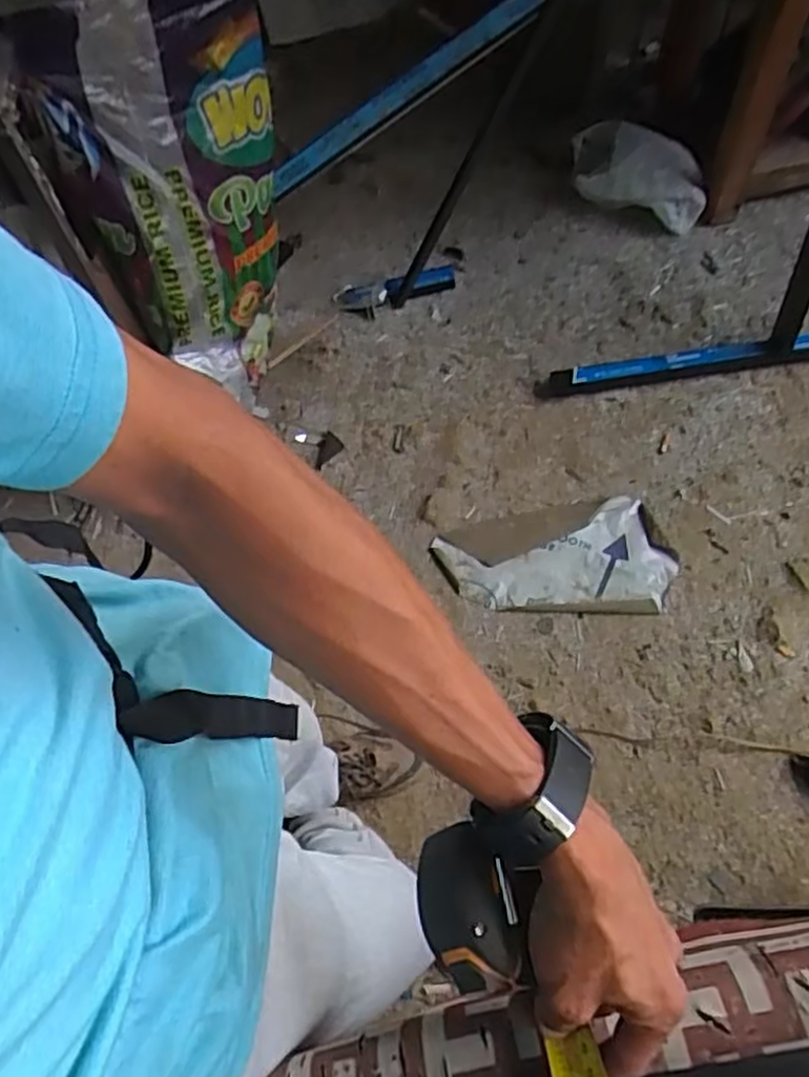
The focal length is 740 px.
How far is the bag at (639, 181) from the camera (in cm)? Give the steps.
Opposite edges: (572, 148), (706, 198)
True size ≈ 32.6 cm
Size in the image = √((706 − 572)² + (198 − 148)²) = 143 px
Distance from the camera = focal length × true size / size in the image = 740 × 32.6 / 143 = 168.7 cm
